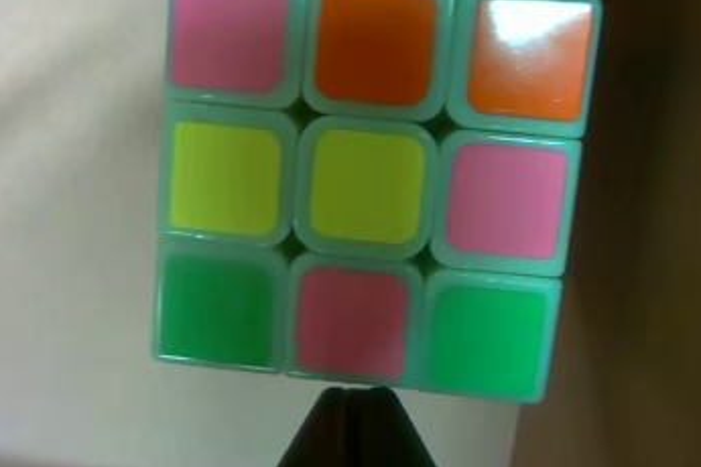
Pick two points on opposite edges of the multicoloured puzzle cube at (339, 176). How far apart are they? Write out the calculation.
Actual size ≈ 5.4 cm
Edges: (164, 159), (574, 199)
Apparent size = √((574 - 164)² + (199 - 159)²) = 412 px
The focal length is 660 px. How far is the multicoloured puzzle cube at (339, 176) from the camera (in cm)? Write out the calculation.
Distance from the camera = focal length · actual size / apparent size = 660 · 5.4 / 412 = 8.7 cm
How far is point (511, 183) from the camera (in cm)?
8.5
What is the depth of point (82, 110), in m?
0.144
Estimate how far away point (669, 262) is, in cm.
9.2
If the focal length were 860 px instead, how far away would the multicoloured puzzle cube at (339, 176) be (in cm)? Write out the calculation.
Distance from the camera = focal length · actual size / apparent size = 860 · 5.4 / 412 = 11.3 cm
